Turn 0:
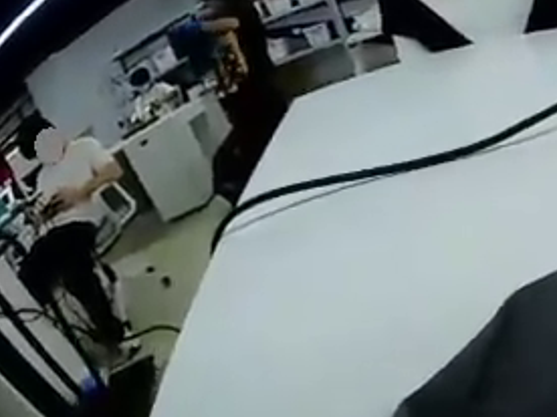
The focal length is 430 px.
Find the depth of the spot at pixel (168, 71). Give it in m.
4.8 metres.
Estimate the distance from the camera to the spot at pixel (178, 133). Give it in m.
3.2 metres.
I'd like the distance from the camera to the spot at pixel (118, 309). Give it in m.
2.0 metres.
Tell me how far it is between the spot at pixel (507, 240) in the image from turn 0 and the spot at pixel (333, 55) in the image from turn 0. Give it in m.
4.9 metres.
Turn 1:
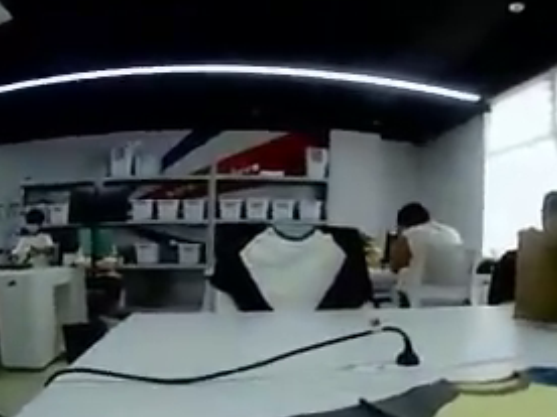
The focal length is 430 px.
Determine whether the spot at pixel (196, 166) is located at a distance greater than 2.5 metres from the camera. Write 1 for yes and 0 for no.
1
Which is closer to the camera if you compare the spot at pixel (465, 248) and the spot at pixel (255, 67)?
The spot at pixel (465, 248).
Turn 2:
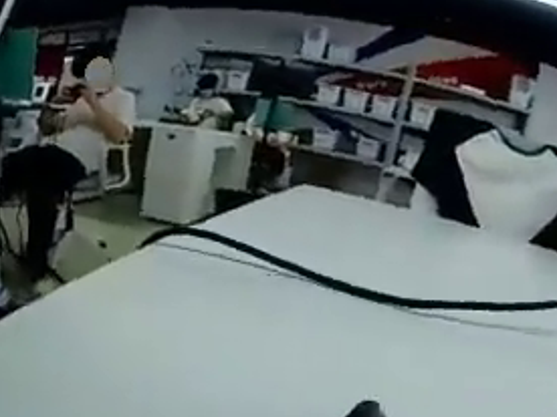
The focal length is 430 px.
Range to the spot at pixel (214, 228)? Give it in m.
0.4 metres.
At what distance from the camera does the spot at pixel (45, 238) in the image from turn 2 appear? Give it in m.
1.8 metres.
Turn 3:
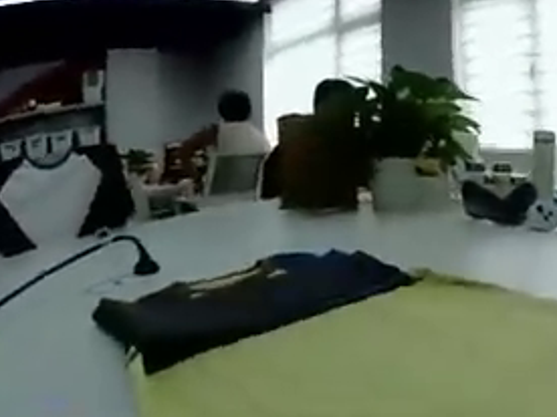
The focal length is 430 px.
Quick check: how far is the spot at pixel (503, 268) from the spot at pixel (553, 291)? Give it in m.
0.1 metres.
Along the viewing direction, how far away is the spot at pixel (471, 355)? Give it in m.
0.3 metres.
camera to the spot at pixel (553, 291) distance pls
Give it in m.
0.4 metres.
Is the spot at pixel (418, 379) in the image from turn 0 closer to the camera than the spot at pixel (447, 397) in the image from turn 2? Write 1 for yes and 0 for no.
1
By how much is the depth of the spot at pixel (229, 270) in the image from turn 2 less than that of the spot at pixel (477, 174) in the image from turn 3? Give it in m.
0.7 metres.
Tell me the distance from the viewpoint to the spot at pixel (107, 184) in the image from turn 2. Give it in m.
2.1 metres.
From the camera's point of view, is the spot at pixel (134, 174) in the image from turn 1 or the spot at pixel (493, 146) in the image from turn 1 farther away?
The spot at pixel (134, 174) in the image from turn 1.
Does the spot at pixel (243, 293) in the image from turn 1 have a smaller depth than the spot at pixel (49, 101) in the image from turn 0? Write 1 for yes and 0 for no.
1
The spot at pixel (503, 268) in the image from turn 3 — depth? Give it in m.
0.5 metres.
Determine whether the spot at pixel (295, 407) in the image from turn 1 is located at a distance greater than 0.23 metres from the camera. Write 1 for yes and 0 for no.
1
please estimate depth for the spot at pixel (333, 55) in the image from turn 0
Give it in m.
4.7 metres.
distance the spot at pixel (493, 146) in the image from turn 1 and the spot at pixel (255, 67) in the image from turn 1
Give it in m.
2.6 metres.
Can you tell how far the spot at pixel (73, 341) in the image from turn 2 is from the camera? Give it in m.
0.2 metres.
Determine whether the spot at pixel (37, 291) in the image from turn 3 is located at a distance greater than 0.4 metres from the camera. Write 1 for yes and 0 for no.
1
